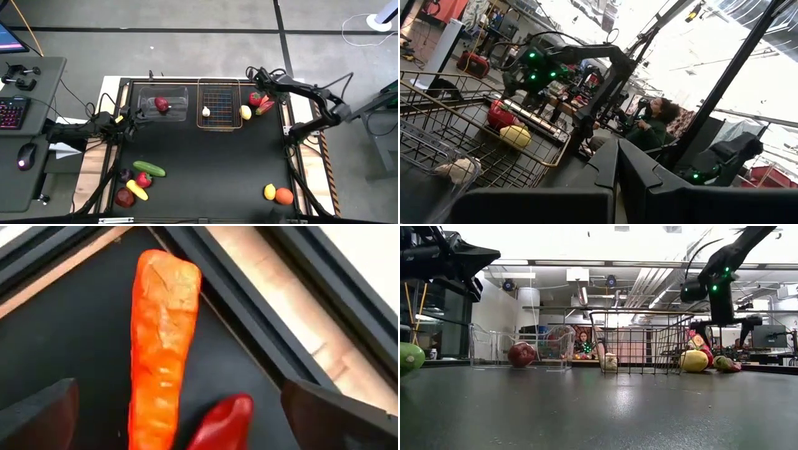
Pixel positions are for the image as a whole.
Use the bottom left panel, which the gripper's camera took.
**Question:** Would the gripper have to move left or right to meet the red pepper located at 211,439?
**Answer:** For the red pepper located at 211,439, it's right.

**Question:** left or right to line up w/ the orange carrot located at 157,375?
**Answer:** Left, as far as I can tell.

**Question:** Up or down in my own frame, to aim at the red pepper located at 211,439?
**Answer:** The gripper should go down.

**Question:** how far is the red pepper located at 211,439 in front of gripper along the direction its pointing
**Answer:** Still 3.3 centimetres.

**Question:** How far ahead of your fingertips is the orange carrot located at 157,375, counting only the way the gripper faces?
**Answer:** Around 2.5 centimetres forward.

